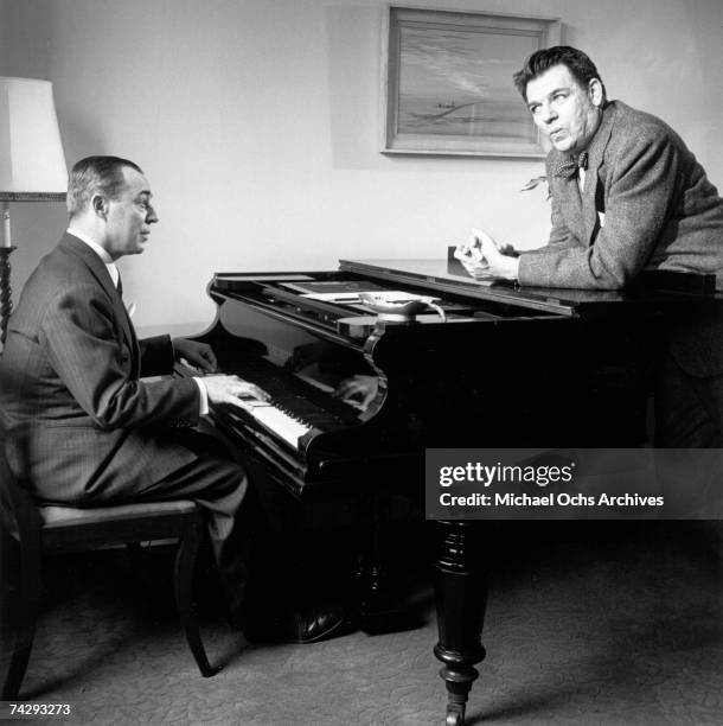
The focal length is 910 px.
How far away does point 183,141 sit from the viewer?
3.45 meters

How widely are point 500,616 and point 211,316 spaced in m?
1.61

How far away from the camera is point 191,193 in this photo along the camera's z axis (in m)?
3.50

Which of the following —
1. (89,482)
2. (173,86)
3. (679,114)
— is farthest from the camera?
(679,114)

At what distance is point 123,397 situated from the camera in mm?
2227

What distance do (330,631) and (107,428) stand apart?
37.3 inches

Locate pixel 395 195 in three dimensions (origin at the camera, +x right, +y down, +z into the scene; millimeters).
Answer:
(140, -697, 3797)

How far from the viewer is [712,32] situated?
410 centimetres

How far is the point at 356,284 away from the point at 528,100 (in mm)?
821

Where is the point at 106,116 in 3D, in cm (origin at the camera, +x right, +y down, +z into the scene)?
(-93, -89, 332)

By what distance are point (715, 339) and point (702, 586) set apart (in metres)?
1.12

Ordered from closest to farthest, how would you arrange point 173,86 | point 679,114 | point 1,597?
point 1,597 → point 173,86 → point 679,114

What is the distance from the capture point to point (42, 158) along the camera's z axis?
2822mm

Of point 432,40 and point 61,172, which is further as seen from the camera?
point 432,40

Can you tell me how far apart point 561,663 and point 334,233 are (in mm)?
1923

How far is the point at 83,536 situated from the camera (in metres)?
2.30

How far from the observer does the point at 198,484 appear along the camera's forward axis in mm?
2396

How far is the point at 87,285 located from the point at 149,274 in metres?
1.29

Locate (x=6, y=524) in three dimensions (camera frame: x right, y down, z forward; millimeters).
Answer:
(-916, 417, 2357)

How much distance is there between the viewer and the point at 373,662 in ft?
8.46

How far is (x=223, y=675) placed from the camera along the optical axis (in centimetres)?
249

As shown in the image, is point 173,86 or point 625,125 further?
point 173,86

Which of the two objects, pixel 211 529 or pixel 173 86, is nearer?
pixel 211 529
